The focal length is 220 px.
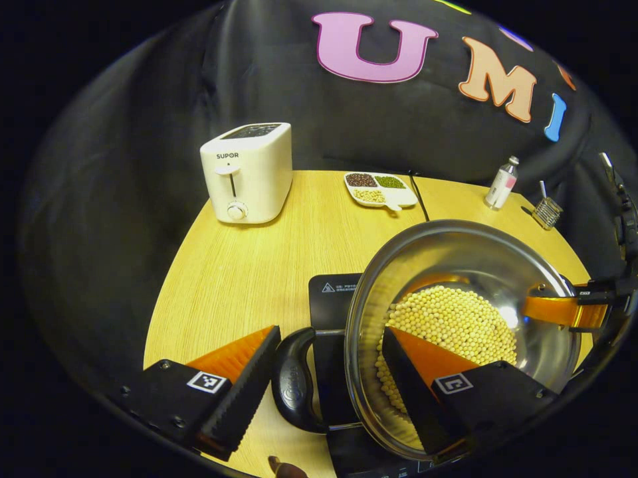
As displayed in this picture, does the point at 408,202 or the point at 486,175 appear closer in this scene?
the point at 408,202

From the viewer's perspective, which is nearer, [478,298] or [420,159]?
[478,298]

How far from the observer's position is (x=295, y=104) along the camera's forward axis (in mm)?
456

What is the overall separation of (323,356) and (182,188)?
529mm

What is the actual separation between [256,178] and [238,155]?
5.2cm

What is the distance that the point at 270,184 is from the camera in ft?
1.056

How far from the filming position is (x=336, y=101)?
445 millimetres

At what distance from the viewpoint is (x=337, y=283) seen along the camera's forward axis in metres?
0.224

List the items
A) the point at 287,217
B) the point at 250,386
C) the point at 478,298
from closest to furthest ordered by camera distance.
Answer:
the point at 250,386, the point at 478,298, the point at 287,217

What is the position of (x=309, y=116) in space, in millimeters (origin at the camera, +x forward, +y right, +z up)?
(484, -32, 374)

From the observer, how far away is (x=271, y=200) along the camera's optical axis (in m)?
0.342

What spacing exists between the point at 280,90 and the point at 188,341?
626 millimetres

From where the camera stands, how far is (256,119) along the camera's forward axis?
1.589ft

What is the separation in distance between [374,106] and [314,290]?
532 millimetres

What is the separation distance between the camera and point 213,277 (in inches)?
11.13

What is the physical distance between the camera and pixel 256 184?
0.309m

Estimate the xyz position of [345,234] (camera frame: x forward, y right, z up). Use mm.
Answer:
(360, 45, 10)
